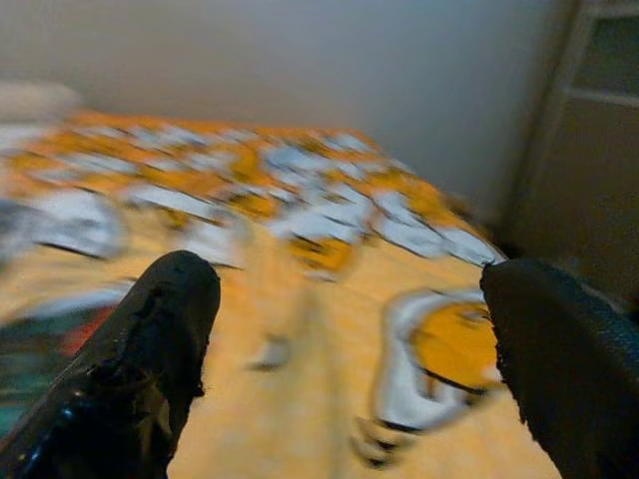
Which one is more distant from the lens: the point at (x=373, y=280) or the blanket at (x=329, y=230)?
a: the blanket at (x=329, y=230) b: the point at (x=373, y=280)
a
What's the camera depth reading for the point at (x=434, y=356)?
a: 215 millimetres b: 1257 millimetres c: 388 millimetres d: 698 millimetres
c
How far does the point at (x=221, y=155) lie from the point of view of this shot?
a: 4648 millimetres b: 994 millimetres c: 2150 millimetres
b
What's the range from the camera to the point at (x=31, y=138)?
a: 1060 millimetres b: 706 millimetres
a
